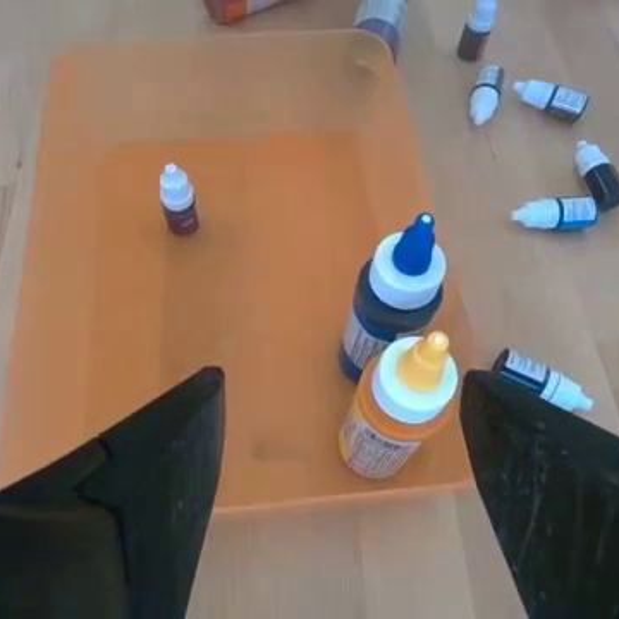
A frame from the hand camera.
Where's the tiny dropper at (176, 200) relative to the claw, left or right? Left
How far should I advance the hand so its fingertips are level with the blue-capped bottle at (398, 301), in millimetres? 103mm
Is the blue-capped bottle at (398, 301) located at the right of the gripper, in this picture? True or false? True
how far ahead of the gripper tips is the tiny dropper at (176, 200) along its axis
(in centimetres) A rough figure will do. 20cm
